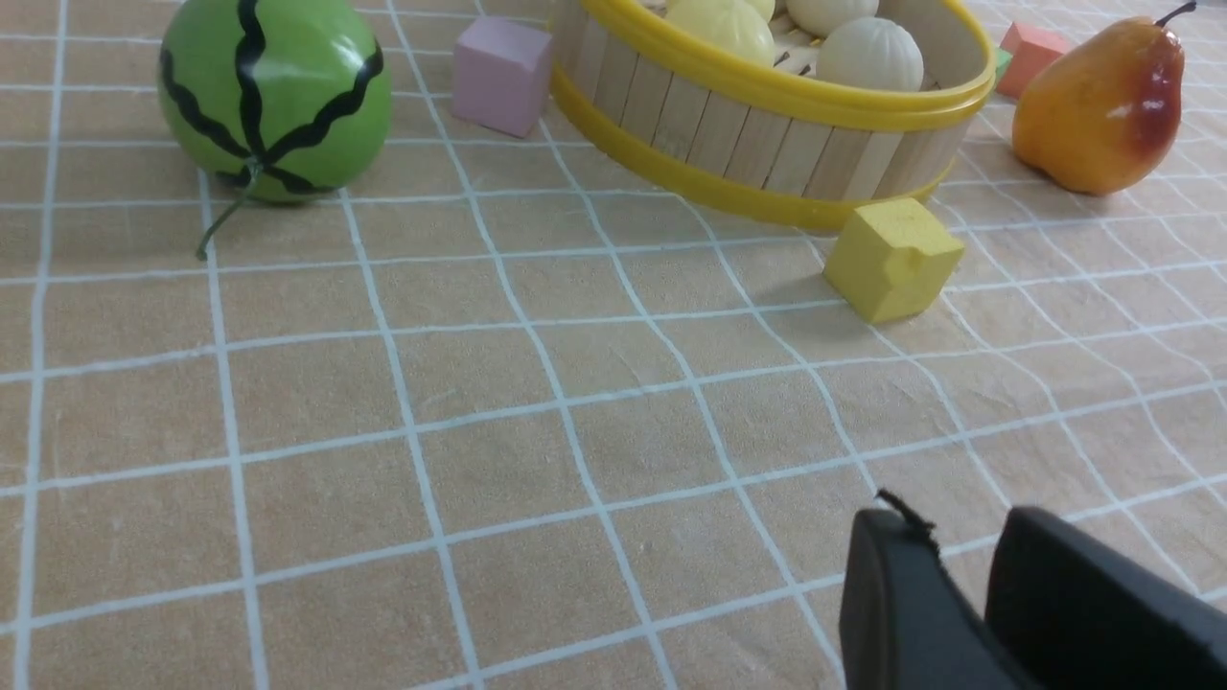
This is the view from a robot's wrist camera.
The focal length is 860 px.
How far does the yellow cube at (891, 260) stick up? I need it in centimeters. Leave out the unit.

3.3

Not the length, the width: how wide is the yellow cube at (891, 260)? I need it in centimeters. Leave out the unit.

4.8

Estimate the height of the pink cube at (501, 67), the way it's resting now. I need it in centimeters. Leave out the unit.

3.5

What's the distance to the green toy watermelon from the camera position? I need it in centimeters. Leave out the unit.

26.6

